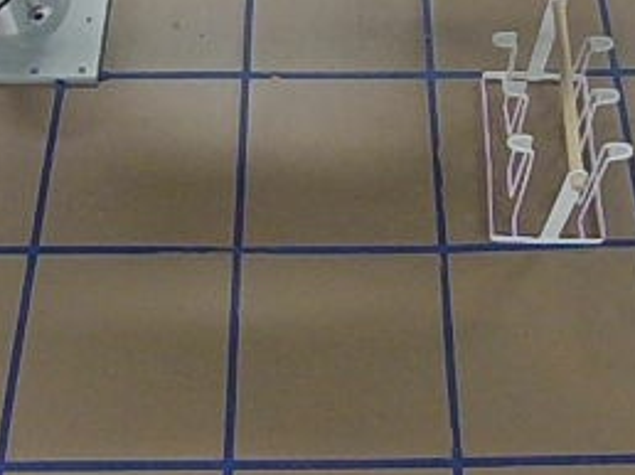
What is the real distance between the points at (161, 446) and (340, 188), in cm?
35.5
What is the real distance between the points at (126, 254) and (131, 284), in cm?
3.7
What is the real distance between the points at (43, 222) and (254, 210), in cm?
25.4
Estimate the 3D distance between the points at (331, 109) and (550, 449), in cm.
47.4
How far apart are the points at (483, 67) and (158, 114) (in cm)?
42.3
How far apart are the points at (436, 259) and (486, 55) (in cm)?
29.3
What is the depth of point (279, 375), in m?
0.992
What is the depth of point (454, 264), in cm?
104.9
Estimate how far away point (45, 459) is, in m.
0.952
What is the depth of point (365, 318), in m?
1.020
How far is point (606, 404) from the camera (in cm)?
97.1
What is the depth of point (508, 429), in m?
0.959
